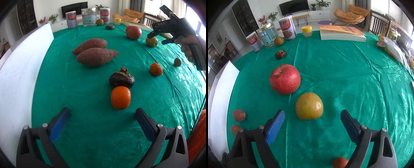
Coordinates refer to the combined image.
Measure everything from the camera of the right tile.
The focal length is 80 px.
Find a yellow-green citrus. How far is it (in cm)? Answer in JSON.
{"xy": [309, 106], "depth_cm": 12.2}
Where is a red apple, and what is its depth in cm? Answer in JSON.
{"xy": [285, 79], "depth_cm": 14.2}
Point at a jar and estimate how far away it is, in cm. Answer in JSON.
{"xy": [268, 35], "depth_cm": 25.8}
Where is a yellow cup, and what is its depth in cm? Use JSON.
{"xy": [306, 31], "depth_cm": 28.4}
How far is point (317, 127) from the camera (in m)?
0.14
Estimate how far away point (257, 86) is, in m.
0.22
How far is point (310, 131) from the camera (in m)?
0.14
